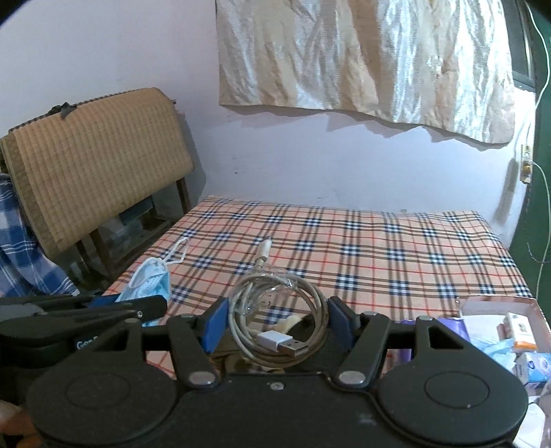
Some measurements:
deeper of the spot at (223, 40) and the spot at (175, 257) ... the spot at (223, 40)
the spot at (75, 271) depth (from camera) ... 1.108m
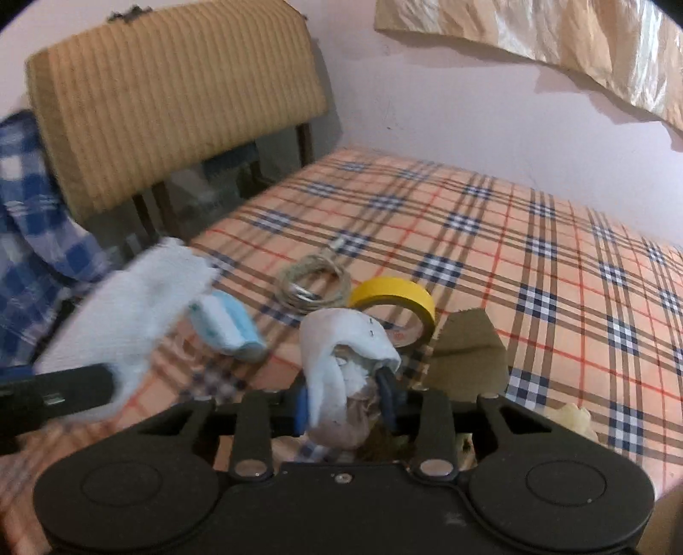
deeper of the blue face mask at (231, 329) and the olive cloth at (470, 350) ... the blue face mask
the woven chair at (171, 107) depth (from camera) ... 0.532m
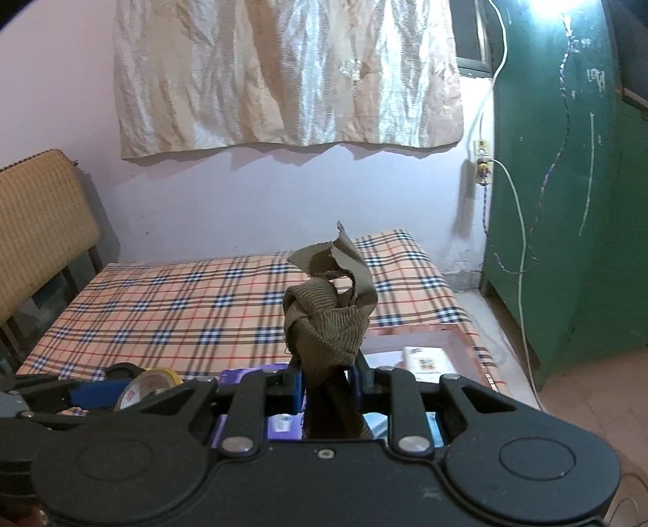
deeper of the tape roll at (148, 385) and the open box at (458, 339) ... the open box
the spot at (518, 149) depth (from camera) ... 0.765m
